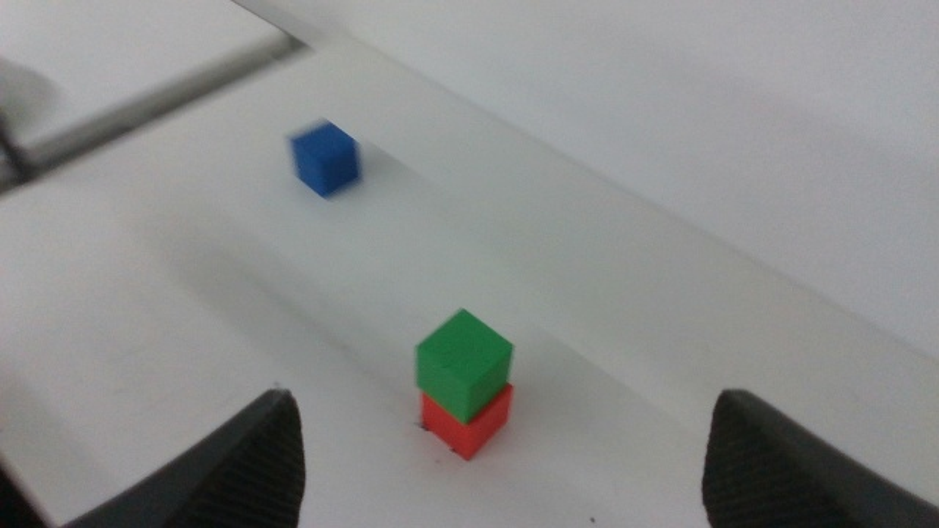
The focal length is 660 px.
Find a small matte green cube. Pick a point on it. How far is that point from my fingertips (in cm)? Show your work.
Where the fingertips would meet: pixel (506, 439), depth ≈ 11.9 cm
Small matte green cube: pixel (464, 352), depth ≈ 45.8 cm
Ahead = object depth - fingertip depth = 45.8 - 11.9 = 33.9 cm
Right of the fingertips ≈ -1.0 cm
Down from the fingertips ≈ 3.1 cm
Total distance = sqrt(ahead^2 + right^2 + down^2) = sqrt(33.9^2 + (-1.0)^2 + 3.1^2) = 34.1 cm
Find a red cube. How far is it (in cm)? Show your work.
Location: (464, 437)
Edge pixels: (428, 428), (507, 420)
Size in pixels = sqrt((507 - 428)^2 + (428 - 420)^2) = 79 px
Physical size ≈ 6.2 cm
Distance from the camera = focal length * physical size / size in pixels = 660 * 6.2 / 79 = 51.8 cm
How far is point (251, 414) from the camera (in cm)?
10.2
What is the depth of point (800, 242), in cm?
63.3
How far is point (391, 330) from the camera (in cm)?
59.2
